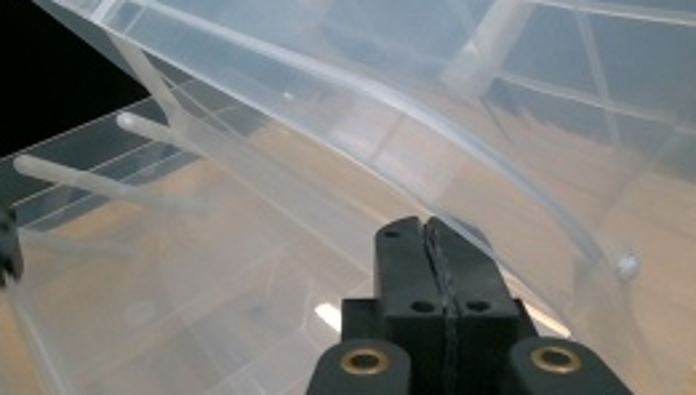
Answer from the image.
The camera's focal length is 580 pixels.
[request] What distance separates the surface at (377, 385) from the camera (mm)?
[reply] approximately 64 mm
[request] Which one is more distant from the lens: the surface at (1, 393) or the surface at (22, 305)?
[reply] the surface at (22, 305)
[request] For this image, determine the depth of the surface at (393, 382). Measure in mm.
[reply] approximately 64 mm
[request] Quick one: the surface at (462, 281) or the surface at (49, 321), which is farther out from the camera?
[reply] the surface at (49, 321)
